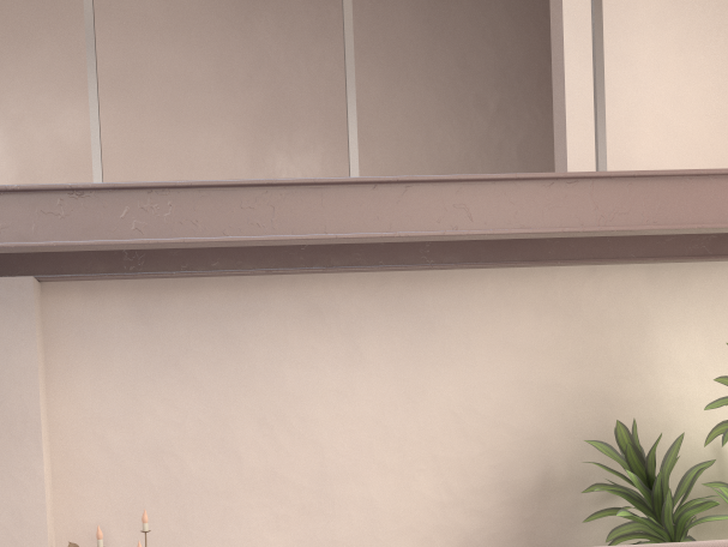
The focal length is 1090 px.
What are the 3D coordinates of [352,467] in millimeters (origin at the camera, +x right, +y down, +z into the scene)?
(-46, 785, 4403)

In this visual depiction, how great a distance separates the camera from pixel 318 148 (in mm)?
6470

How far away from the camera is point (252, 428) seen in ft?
14.4

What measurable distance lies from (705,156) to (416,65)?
7.12 feet

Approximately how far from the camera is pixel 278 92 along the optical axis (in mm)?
6485

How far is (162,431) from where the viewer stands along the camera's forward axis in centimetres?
432

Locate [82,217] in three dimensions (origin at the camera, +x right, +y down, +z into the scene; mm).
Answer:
(-942, -181, 3708)

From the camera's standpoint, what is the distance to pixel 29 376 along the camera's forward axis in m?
4.11

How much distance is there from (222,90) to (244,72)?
0.16 metres

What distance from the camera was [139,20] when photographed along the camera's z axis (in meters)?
6.44

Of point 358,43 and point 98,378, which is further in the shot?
point 358,43

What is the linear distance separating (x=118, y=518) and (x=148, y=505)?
132 mm

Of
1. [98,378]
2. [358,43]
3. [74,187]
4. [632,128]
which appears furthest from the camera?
[358,43]

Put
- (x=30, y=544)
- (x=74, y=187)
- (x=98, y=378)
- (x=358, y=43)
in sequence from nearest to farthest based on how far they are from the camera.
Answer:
(x=74, y=187) → (x=30, y=544) → (x=98, y=378) → (x=358, y=43)

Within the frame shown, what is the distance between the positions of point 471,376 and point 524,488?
519 millimetres

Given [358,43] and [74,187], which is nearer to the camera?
[74,187]

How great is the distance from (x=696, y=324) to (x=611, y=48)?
1.21 meters

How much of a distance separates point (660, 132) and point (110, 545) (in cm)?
288

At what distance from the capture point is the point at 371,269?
4496mm

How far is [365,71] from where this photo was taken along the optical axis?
21.6ft

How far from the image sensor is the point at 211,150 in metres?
6.38

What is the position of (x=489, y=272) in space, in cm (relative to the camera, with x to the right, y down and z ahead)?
(52, 1, 461)

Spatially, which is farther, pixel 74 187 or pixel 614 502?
pixel 614 502
